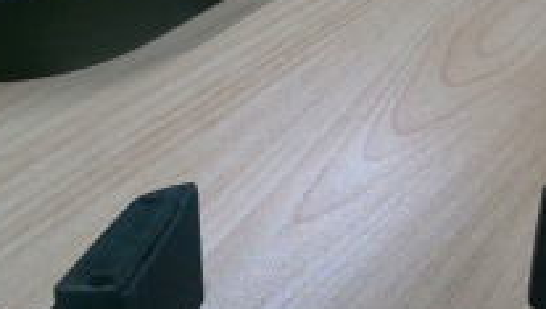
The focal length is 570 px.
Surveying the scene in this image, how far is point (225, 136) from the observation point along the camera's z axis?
182mm

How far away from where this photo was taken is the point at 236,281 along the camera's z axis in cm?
14.7

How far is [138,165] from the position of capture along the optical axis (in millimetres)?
175

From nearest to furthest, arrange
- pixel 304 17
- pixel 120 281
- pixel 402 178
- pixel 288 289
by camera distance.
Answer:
pixel 120 281, pixel 288 289, pixel 402 178, pixel 304 17

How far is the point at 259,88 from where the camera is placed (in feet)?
0.64

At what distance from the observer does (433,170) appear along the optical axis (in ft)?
0.55

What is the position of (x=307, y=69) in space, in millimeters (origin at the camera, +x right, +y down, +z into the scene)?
(12, -29, 202)

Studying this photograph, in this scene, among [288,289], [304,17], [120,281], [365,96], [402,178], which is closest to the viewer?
[120,281]

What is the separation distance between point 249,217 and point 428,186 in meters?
0.05

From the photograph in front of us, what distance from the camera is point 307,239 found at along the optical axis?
0.15 m

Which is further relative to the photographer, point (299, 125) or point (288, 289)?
point (299, 125)

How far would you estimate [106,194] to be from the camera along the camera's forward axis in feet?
0.55

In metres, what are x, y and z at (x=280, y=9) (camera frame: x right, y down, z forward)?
(0.004, -0.056, 0.226)

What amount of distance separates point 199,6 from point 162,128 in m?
0.06

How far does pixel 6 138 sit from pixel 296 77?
9.5 centimetres

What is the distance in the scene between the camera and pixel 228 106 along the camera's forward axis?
0.624 feet

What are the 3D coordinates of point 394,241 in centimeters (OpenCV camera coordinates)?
(3.3, 2.4, 15.2)

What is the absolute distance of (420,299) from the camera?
140 millimetres

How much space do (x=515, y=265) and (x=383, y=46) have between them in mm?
96

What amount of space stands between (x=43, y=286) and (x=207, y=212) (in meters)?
0.05

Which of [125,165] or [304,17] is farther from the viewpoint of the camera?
[304,17]

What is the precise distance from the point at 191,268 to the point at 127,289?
0.087ft

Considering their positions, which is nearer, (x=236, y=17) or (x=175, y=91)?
(x=175, y=91)
